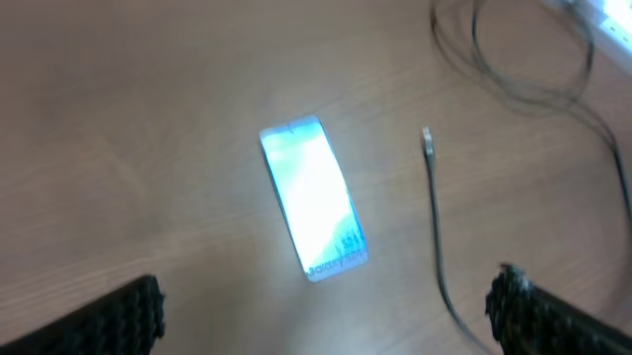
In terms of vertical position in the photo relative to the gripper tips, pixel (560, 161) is further up.
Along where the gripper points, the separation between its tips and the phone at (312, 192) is 25 centimetres.
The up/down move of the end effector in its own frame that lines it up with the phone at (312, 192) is 10 centimetres down.
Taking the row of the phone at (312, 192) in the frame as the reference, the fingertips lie below it.
